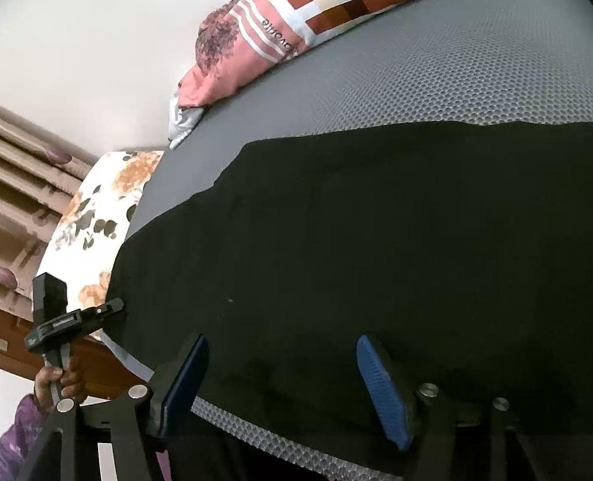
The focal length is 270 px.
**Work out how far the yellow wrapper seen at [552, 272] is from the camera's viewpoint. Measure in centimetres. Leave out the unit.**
not in frame

